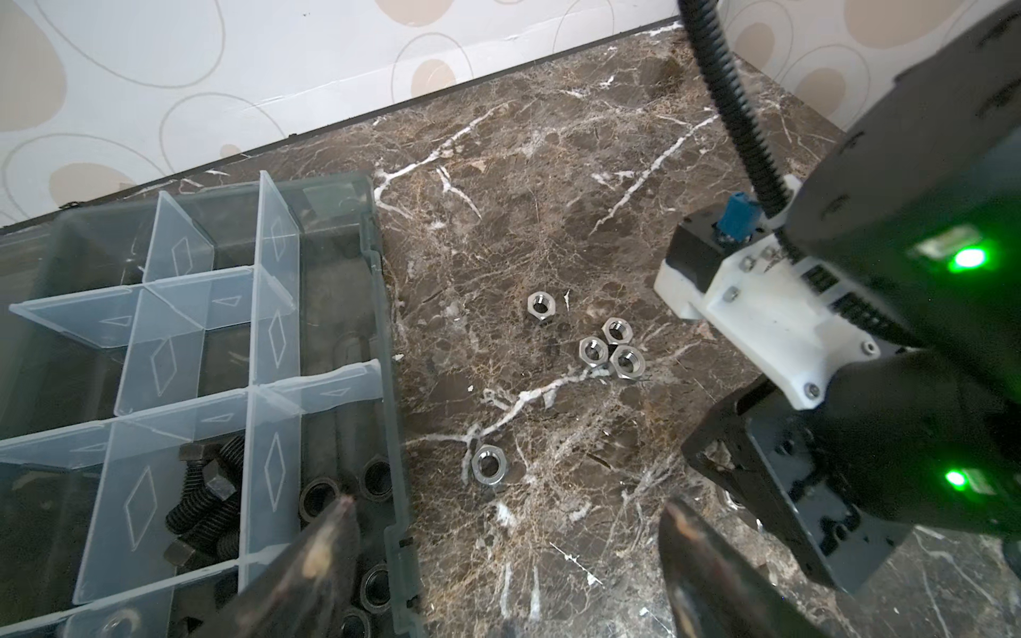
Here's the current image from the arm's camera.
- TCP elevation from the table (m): 0.14
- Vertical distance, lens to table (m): 0.24
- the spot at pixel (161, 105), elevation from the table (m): 0.03
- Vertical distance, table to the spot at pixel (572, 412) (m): 0.00
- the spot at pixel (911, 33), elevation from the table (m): 0.06
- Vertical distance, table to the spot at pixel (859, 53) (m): 0.03
